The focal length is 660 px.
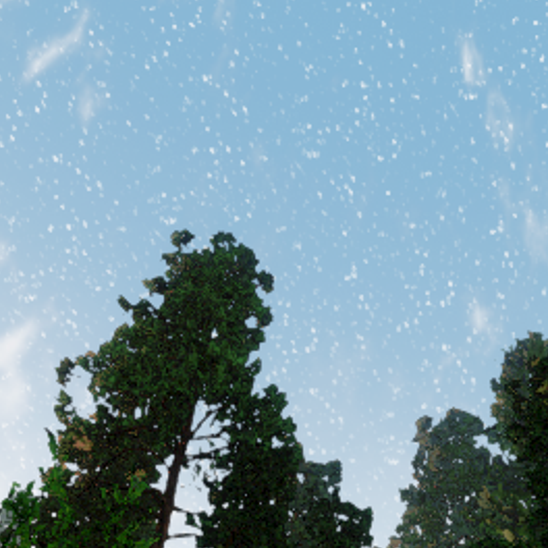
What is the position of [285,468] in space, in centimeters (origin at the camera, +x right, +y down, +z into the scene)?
(78, 1387, 4526)

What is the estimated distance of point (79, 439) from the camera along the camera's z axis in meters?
44.5

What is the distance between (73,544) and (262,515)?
33968 mm

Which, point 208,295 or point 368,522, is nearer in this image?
point 368,522

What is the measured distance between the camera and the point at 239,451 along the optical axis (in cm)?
5142

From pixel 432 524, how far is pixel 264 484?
123ft

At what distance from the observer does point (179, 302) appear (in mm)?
57392

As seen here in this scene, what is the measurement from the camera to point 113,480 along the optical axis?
191ft

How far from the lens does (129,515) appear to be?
55.1 m

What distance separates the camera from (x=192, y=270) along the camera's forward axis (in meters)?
60.5

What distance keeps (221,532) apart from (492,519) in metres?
39.9

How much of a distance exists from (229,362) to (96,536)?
69.3 feet

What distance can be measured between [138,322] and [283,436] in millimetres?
14184

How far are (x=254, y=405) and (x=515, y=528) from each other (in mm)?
38238

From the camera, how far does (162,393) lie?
45.5 meters

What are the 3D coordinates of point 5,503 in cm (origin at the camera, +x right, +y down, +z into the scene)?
(-470, 404, 1127)

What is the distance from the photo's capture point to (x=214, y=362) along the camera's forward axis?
50.3m

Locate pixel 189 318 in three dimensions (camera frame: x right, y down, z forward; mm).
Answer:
(-6990, 4243, 56853)

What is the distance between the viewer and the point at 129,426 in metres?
49.2
